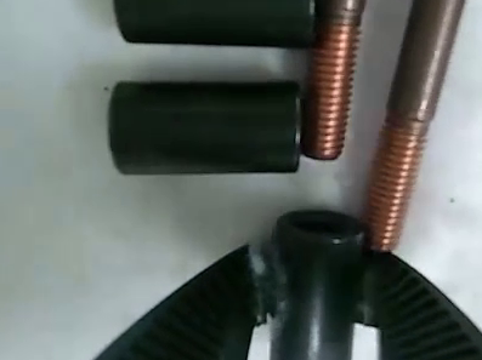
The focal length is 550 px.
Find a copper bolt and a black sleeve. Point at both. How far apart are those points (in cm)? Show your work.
Copper bolt: pixel (434, 58), depth ≈ 10.3 cm
Black sleeve: pixel (315, 318), depth ≈ 10.4 cm
Difference in the image plane ≈ 5.4 cm
Depth difference = 10.4 - 10.3 = 0.1 cm
Total distance = √(difference in the image plane² + depth difference²) = √(5.4² + 0.1²) = 5.4 cm
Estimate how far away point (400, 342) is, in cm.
9.4
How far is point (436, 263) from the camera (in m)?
0.123
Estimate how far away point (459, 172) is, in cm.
11.8
